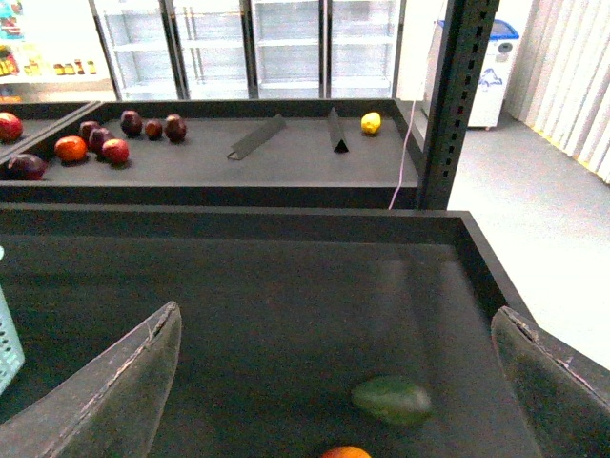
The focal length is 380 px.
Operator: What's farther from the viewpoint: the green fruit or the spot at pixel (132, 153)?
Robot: The spot at pixel (132, 153).
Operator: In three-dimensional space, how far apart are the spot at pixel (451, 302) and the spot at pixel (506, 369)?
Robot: Approximately 604 millimetres.
